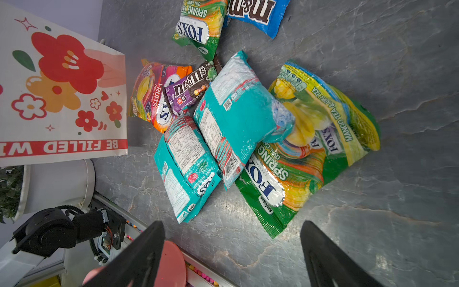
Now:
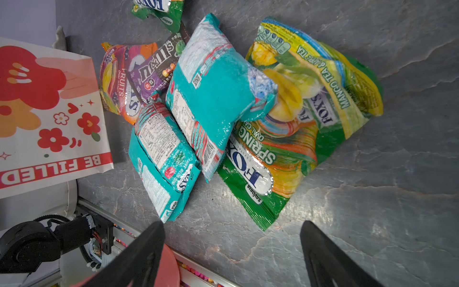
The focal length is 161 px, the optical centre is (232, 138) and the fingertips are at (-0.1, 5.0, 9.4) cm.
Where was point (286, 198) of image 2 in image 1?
[295, 211]
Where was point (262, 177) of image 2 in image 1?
[275, 190]
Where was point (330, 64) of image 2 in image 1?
[339, 105]
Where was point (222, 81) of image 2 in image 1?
[250, 109]
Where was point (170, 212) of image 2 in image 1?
[187, 214]
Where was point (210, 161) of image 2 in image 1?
[232, 171]
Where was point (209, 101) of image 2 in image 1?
[237, 123]
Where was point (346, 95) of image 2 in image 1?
[350, 131]
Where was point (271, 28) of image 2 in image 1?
[291, 69]
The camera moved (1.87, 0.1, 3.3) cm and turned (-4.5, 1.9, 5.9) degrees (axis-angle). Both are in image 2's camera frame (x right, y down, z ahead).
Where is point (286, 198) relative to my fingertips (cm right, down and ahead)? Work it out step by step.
In image 1: (295, 211)
Lens distortion: small
Corrected for the turn = (295, 211) rotated by (4.5, -1.9, -5.9) degrees = (293, 189)
Shift in y = 189 − 198 = -9 px, too small to triangulate
Depth ≈ 15.4 cm
Right of the camera ≈ 5.2 cm
Down from the camera ≈ 5.4 cm
From the fingertips = (right, down, depth) − fingertips = (5.2, 5.4, 15.4) − (-0.1, 5.0, 9.4) = (5.3, 0.4, 6.0) cm
Is that point where the fingertips would close? no
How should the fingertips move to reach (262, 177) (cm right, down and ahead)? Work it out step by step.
In image 1: (275, 190)
Lens distortion: small
Corrected for the turn = (275, 190) rotated by (4.5, -1.9, -5.9) degrees = (273, 172)
Shift in x = 273 − 262 = 11 px
Pixels from centre = 273 − 232 = 41 px
Depth = (focal length × move right − pixels from centre × move ahead) / shift = (161 × 1.87 − 41 × 3.3) / 11 = (301.07 − 135.3) / 11 = 165.77 / 11 = 15.1 cm
Right of the camera ≈ 2.8 cm
Down from the camera ≈ 3.4 cm
From the fingertips = (right, down, depth) − fingertips = (2.8, 3.4, 15.1) − (-0.1, 5.0, 9.4) = (2.9, -1.6, 5.7) cm
Is that point where the fingertips would close? no
